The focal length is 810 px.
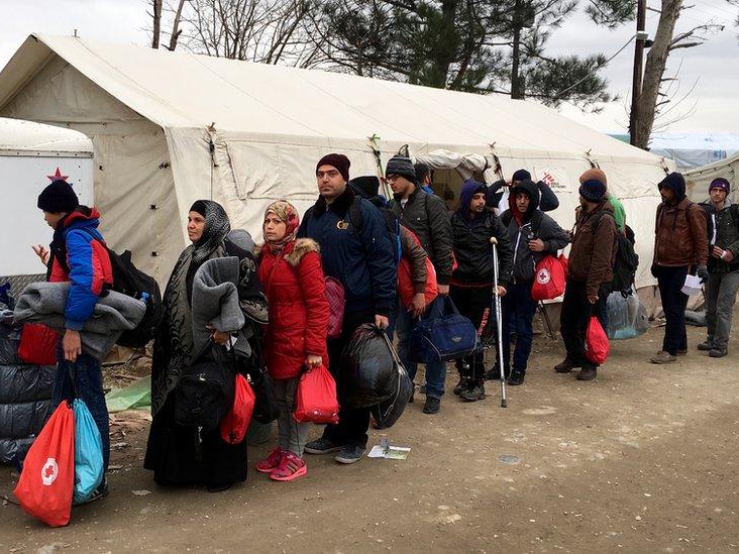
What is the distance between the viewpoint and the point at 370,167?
8263 millimetres

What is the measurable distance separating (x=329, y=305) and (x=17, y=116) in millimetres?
5328

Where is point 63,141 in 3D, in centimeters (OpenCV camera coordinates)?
(-235, -104, 615)

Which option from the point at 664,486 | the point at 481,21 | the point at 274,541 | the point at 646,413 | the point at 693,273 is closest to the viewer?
the point at 274,541

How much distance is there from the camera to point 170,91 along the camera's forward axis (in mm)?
7725

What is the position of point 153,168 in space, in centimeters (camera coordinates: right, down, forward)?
(-183, -93, 685)

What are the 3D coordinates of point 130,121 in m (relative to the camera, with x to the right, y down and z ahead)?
(-2.09, -1.36, 7.06)

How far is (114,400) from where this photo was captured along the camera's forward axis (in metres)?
6.08

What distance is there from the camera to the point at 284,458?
4.77 m

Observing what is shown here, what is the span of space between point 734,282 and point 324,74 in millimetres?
5378

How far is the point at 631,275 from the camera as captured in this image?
26.3 ft

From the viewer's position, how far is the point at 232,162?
23.1ft

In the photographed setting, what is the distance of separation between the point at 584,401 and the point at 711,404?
1.05 metres

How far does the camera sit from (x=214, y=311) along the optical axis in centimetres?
413

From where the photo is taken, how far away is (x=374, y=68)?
53.2 feet

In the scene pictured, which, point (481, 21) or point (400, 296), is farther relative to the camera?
point (481, 21)

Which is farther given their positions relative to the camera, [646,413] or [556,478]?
[646,413]

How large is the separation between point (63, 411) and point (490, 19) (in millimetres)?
13574

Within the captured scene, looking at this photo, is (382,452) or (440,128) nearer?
(382,452)

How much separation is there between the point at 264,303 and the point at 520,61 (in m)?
13.3

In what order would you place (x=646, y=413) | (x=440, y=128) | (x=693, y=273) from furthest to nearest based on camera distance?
(x=440, y=128) → (x=693, y=273) → (x=646, y=413)

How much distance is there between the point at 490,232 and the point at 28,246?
3.60m

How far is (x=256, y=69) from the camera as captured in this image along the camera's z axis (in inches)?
370
